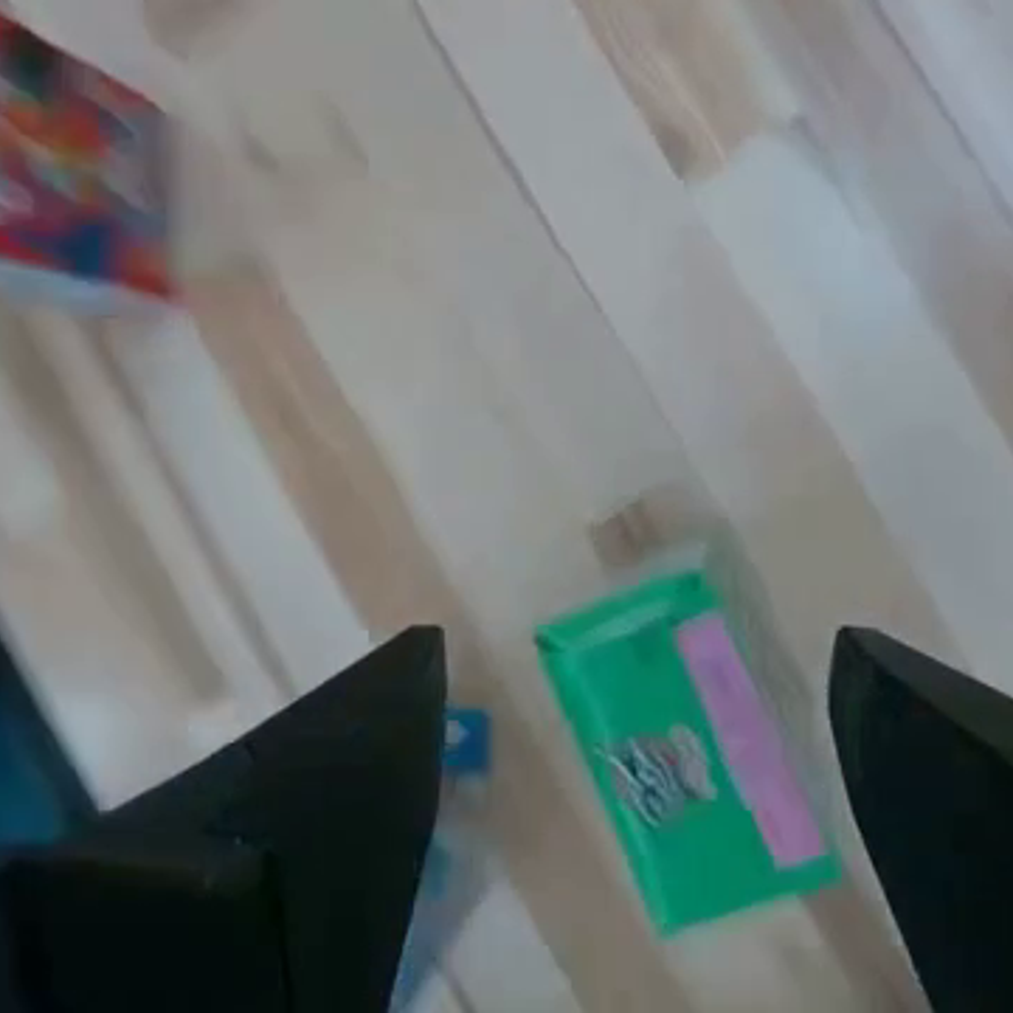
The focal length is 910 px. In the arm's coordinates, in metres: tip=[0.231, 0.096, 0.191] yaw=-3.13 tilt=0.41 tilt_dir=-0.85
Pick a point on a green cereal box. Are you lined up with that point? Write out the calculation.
Green cereal box: at (687, 738)
Where the gripper would land: (714, 586)
Offset right in the image ≈ -0.004 m
Offset up in the image ≈ -0.031 m
Image right, in the arm's axes = (cos(yaw), sin(yaw)) = (cos(-3.13), sin(-3.13)) = (-1.000, -0.012)
Image up, in the arm's axes = (-sin(yaw), cos(yaw)) = (0.012, -1.000)
Move = offset right × image right + offset up × image up = -0.004 × (-1.000, -0.012) + (-0.031) × (0.012, -1.000) = (0.004, 0.031) m
New position = tip + move = (0.231, 0.096) + (0.004, 0.031) = (0.235, 0.127) m
Distance to move = √(0.004² + 0.031²) = 0.031 m
Lined up (within 0.02 m)? 0.031 ≥ 0.02, so no
